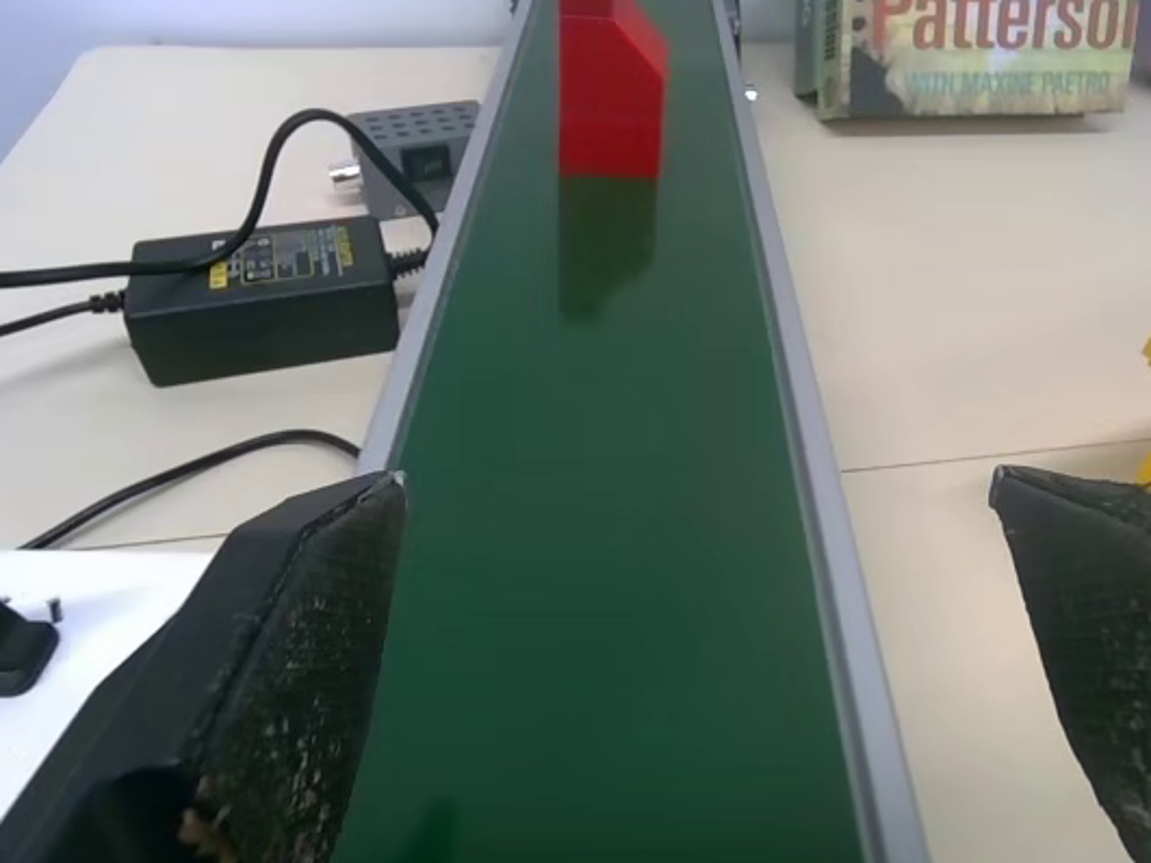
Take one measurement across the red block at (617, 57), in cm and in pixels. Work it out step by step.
Real span ≈ 3.4 cm
Opposite edges: (560, 57), (666, 57)
Span in the image = 666 - 560 = 106 px
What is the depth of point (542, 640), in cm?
14.5
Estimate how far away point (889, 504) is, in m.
0.266
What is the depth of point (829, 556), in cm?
16.1
